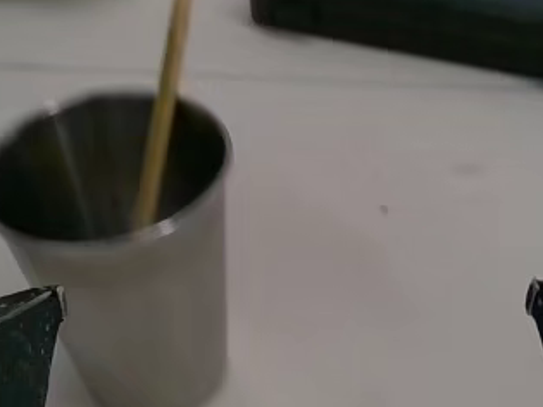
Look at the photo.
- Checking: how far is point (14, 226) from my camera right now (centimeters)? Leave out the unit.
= 17.1
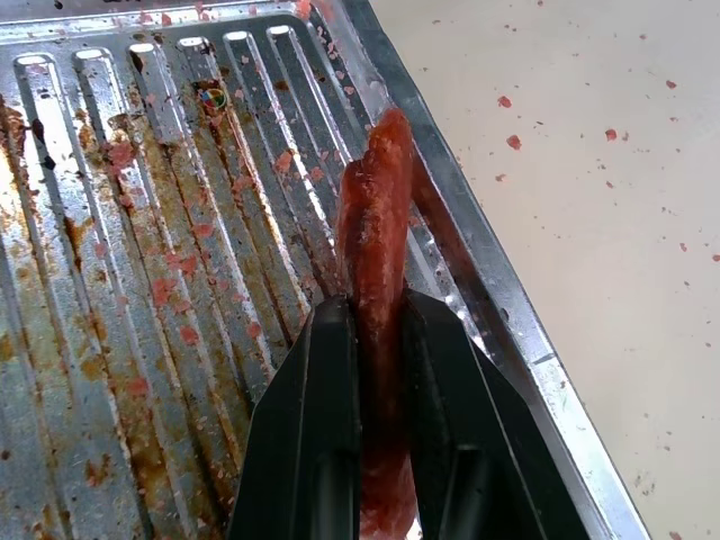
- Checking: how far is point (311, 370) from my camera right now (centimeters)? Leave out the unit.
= 6.8
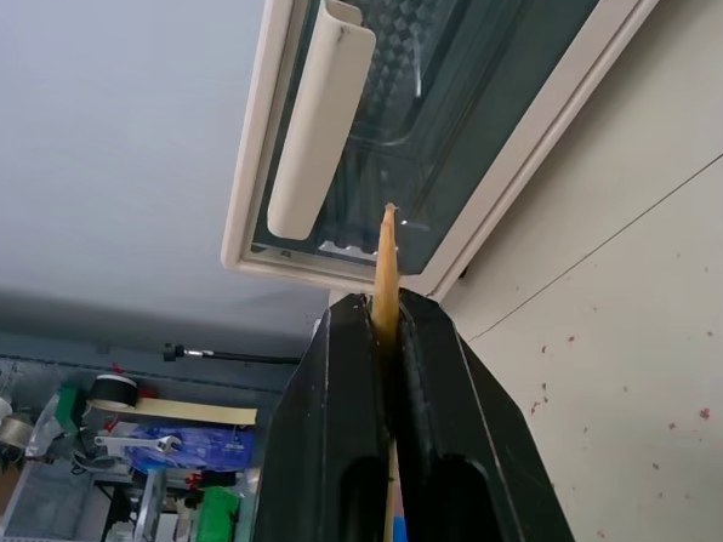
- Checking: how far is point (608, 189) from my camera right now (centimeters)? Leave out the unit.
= 27.2
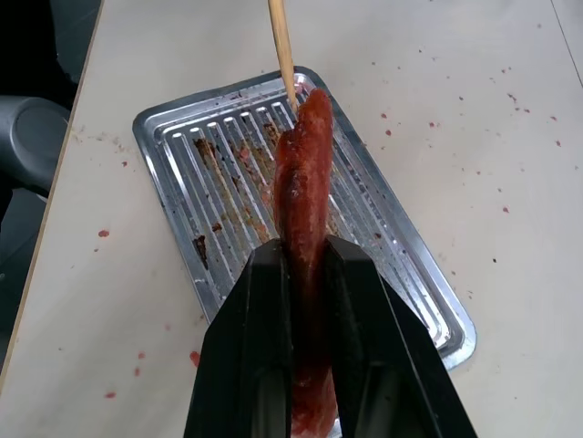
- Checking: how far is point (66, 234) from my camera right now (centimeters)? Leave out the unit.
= 20.9
